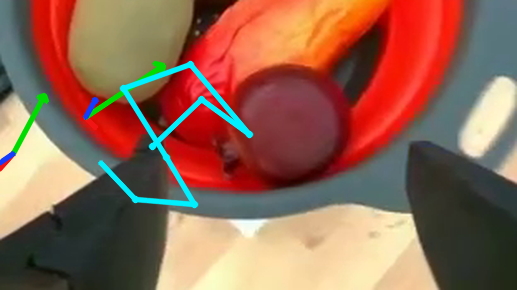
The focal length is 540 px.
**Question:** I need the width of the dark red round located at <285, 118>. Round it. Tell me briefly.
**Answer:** The dark red round located at <285, 118> is roughly 4 centimeters across.

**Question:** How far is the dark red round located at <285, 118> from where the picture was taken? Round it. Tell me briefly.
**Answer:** Looking through the camera, the dark red round located at <285, 118> is about 19 centimeters away.

